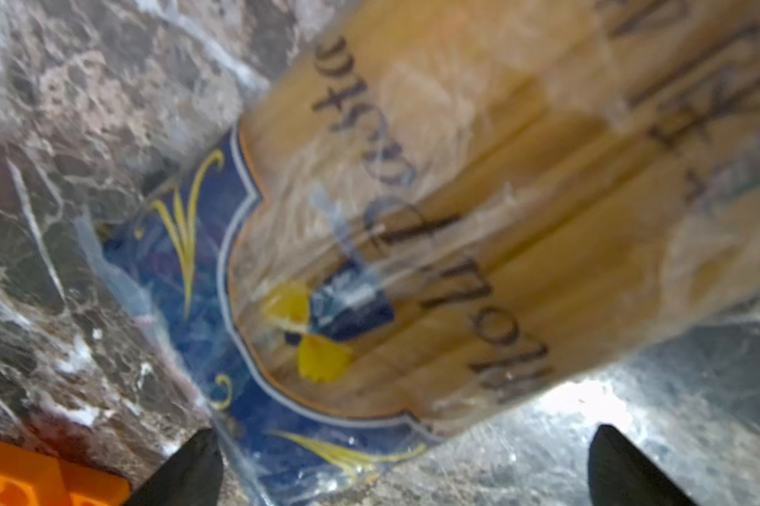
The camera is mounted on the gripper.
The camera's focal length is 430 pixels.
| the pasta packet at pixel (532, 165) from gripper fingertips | 7 cm |
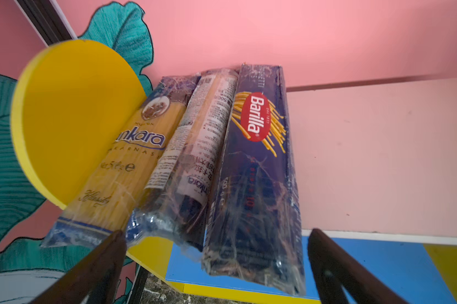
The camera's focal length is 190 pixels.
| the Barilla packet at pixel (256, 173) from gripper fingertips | 7 cm |
